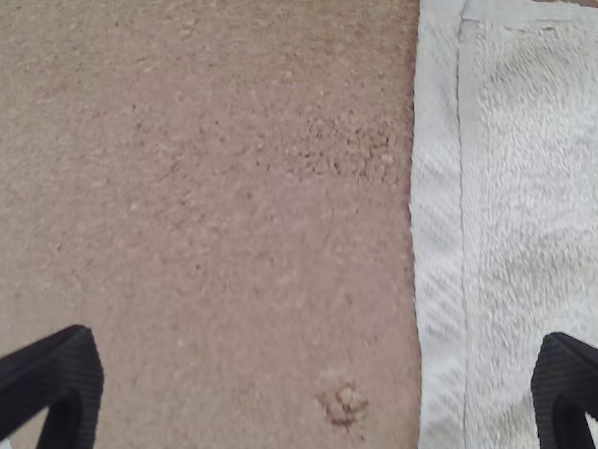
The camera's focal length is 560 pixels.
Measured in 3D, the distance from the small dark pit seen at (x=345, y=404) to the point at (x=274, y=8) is 11 centimetres.
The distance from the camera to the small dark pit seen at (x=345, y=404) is 16 centimetres.
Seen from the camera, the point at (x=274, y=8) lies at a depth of 15 centimetres.
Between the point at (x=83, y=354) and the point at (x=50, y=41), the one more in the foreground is the point at (x=83, y=354).
